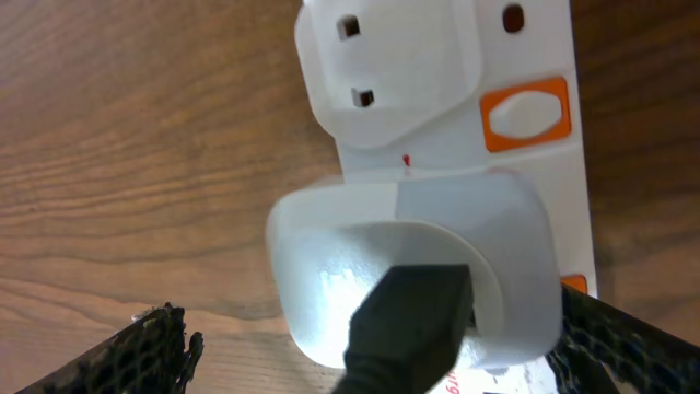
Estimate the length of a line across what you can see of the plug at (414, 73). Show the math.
Actual size ≈ 4.7 cm
Opposite edges: (304, 73), (480, 73)
Size in the image = 480 - 304 = 176 px
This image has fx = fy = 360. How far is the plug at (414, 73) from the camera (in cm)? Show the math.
Distance from the camera = focal length × actual size / size in the image = 360 × 4.7 / 176 = 9.6 cm
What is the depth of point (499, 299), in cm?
6.9
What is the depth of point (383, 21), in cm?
9.1
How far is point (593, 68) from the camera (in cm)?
10.0
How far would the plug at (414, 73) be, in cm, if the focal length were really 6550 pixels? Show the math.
Distance from the camera = focal length × actual size / size in the image = 6550 × 4.7 / 176 = 174.9 cm
